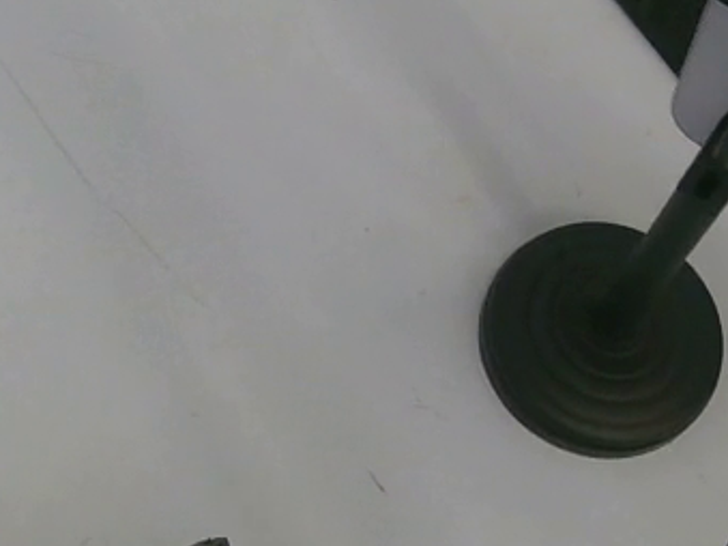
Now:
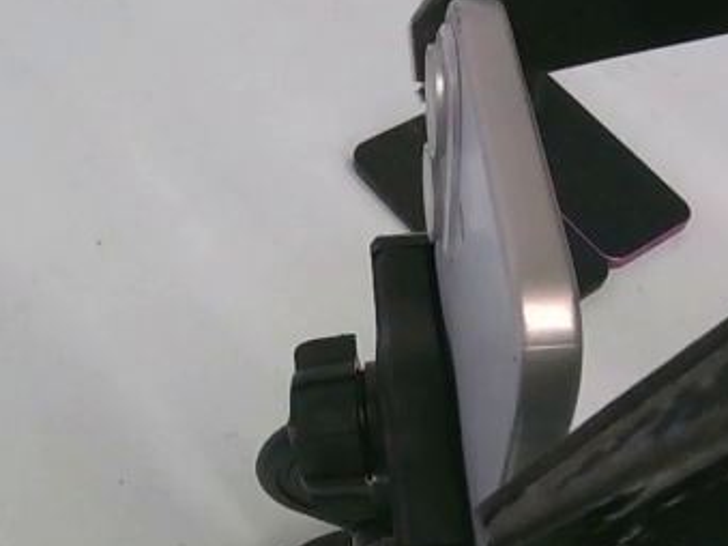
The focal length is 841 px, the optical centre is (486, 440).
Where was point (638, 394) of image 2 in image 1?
moved
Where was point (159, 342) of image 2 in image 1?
[403, 121]
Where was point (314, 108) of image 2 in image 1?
out of view
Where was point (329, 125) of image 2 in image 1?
out of view
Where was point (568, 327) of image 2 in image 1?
moved
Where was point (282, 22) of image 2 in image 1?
out of view
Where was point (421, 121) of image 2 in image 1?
out of view
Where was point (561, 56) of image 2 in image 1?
out of view
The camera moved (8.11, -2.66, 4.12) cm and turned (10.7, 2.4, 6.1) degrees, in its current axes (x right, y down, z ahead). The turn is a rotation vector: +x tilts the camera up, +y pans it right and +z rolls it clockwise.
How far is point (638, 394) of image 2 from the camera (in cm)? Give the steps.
In image 1: it moved, so can't triangulate
Estimated depth: about 8.0 cm
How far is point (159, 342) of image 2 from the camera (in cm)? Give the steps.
In image 1: (403, 121)
Lens distortion: small
With the camera's turn undone = (403, 121) rotated by (-10.7, -2.4, -6.1) degrees = (348, 301)
Shift in x = 348 - 159 = 189 px
Pixels from centre = 348 - 486 = -138 px
Depth = (focal length * move right - pixels from centre * move ahead) / shift = (841 * 8.11 - (-138) * 4.12) / 189 = (6820.51 - (-568.56)) / 189 = 7389.07 / 189 = 39.1 cm
